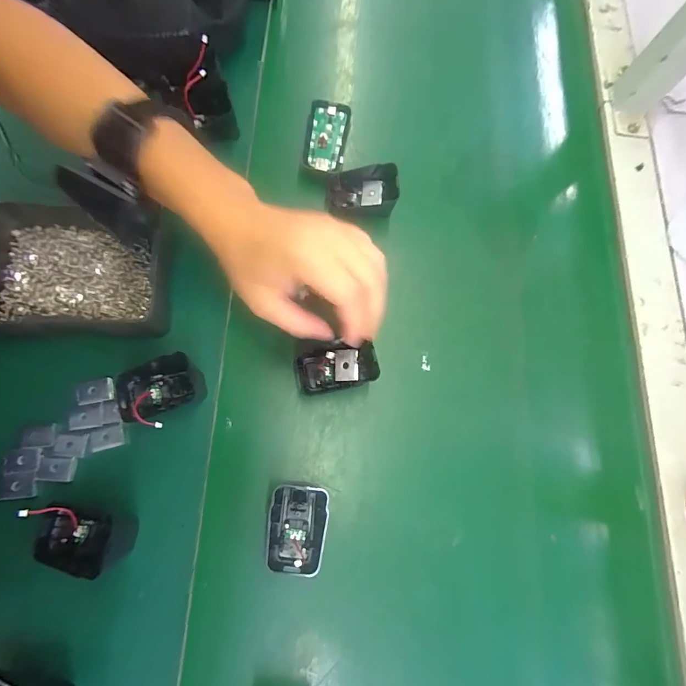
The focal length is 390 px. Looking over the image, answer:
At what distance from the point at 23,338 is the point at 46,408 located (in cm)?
6.6

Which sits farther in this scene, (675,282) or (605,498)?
(675,282)

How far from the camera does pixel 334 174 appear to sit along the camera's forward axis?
406mm

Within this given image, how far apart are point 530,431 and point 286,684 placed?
12.12 inches

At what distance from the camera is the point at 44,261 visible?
34.4 centimetres

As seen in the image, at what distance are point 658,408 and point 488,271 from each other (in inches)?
8.03

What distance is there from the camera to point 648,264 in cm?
42.7

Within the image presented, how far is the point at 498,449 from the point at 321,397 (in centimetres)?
19.2

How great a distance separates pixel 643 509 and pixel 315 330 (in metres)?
0.336

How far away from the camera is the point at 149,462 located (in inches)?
12.88

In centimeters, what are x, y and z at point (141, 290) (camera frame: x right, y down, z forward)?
(-18.7, -4.8, 35.3)

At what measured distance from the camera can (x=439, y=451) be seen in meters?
0.423

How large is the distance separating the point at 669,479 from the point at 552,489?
9.7cm

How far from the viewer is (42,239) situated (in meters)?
0.347

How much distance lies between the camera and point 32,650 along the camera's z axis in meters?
0.279

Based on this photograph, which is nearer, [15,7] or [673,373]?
[15,7]

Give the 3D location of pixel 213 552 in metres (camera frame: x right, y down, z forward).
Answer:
(-0.127, 0.205, 0.369)

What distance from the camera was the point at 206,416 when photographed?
0.344 m

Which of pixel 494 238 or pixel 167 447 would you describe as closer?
pixel 167 447

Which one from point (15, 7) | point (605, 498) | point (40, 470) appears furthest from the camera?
point (605, 498)

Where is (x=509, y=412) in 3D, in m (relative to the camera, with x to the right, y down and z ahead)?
(0.166, 0.071, 0.401)

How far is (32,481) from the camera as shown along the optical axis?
0.306 metres

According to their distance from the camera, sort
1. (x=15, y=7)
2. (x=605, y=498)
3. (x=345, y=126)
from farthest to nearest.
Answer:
(x=345, y=126), (x=605, y=498), (x=15, y=7)
